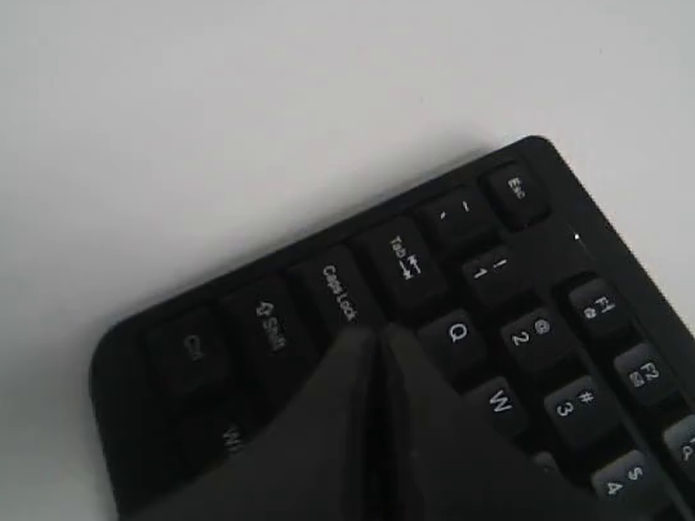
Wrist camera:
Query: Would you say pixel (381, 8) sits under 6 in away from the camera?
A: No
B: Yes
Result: A
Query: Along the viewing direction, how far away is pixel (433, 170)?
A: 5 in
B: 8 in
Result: B
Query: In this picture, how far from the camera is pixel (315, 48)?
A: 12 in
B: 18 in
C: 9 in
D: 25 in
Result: C
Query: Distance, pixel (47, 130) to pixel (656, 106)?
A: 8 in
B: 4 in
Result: A
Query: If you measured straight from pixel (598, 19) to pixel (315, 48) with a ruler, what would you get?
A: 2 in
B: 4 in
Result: B
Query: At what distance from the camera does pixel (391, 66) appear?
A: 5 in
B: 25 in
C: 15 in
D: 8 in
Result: D
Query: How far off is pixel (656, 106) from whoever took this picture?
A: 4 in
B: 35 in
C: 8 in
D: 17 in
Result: C
